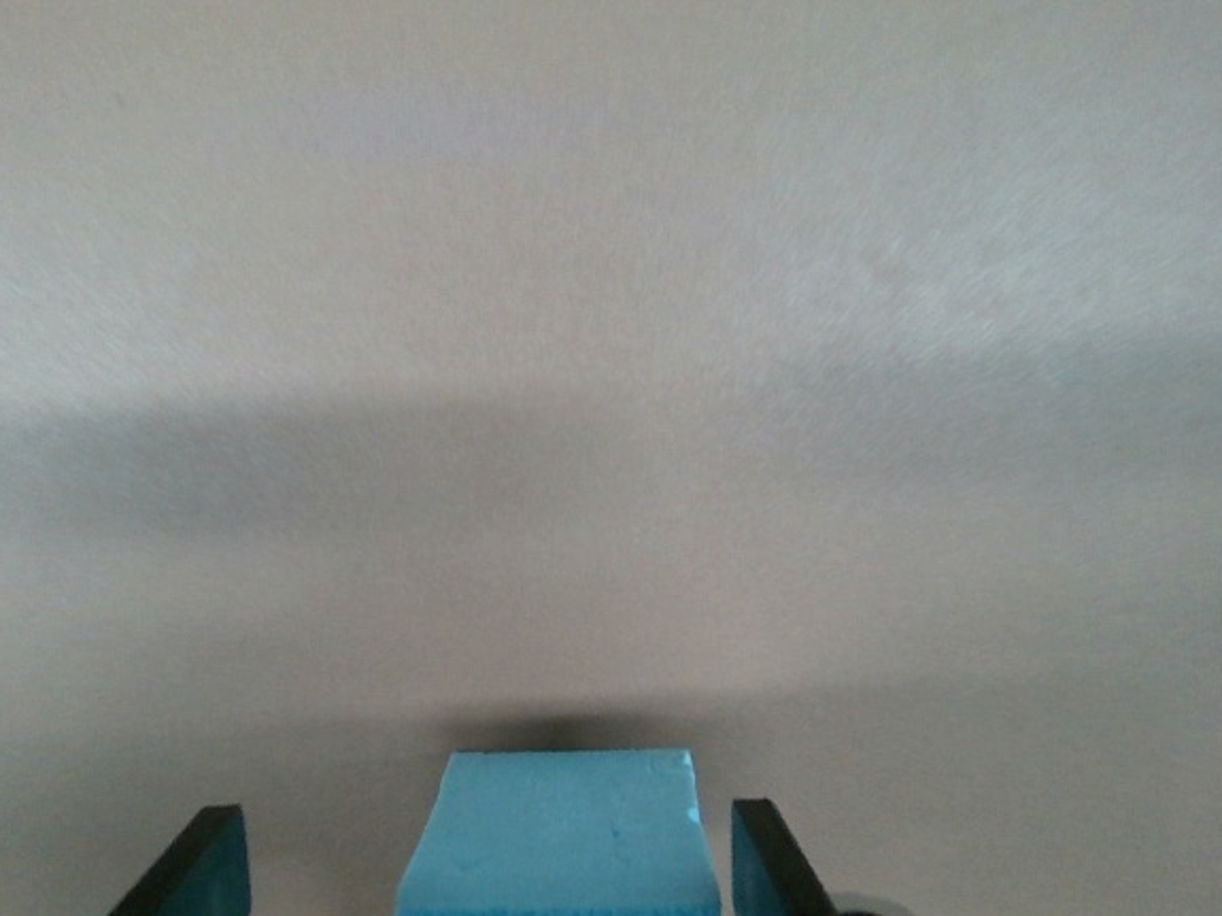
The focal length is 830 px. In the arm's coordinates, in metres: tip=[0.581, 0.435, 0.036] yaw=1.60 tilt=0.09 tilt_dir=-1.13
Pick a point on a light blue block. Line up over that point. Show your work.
Light blue block: at (562, 880)
Where the gripper would land: (492, 812)
Gap right in the picture: about 0.015 m
Gap up in the picture: about 0.000 m
Picture right, in the arm's axes = (cos(yaw), sin(yaw)) = (cos(1.60), sin(1.60)) = (-0.029, 1.000)
Picture up, in the arm's axes = (-sin(yaw), cos(yaw)) = (-1.000, -0.029)
Move = gap right * picture right + gap up * picture up = 0.015 * (-0.029, 1.000) + 0.000 * (-1.000, -0.029) = (0.000, 0.015) m
New position = tip + move = (0.581, 0.435) + (0.000, 0.015) = (0.581, 0.450) m
Length of the move = sqrt(0.000^2 + 0.015^2) = 0.015 m
Already lined up (within 0.02 m)? 0.015 < 0.02, so yes
